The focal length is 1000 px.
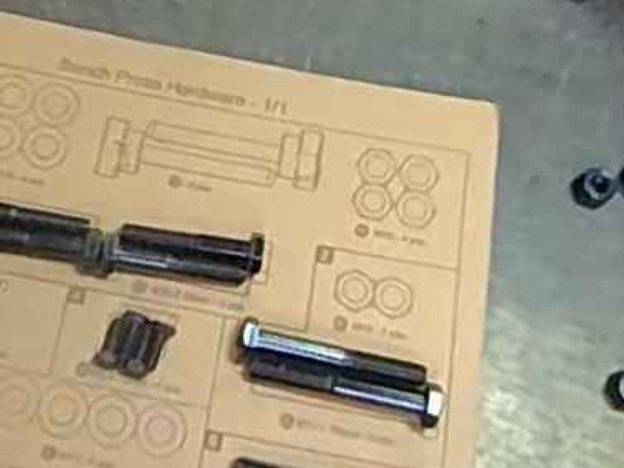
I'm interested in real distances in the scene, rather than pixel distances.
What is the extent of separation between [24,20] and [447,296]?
0.22 meters

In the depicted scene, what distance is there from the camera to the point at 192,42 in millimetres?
457

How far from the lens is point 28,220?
0.40m

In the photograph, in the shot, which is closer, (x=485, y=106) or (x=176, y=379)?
(x=176, y=379)

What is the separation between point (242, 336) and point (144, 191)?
75 millimetres

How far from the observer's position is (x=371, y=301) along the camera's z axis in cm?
43.3

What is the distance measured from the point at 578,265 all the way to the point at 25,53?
262 millimetres

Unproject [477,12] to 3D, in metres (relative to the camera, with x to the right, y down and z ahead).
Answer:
(0.079, -0.107, 0.491)

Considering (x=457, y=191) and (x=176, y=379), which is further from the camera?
(x=457, y=191)

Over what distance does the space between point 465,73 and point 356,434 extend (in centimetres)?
17.7

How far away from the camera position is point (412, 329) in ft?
1.41

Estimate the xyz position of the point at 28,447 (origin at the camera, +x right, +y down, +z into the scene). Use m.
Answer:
(-0.110, 0.084, 0.387)

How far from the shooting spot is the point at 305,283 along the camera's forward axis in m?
0.43

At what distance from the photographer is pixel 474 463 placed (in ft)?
1.38

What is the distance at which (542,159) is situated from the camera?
1.548ft

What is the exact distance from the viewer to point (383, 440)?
413mm

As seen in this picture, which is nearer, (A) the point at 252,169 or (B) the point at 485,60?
(A) the point at 252,169

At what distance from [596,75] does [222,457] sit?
0.826ft

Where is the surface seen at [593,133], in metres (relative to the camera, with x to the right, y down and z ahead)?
(0.127, -0.047, 0.481)

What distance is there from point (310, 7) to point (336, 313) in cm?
14.9

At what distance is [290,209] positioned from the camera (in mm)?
438
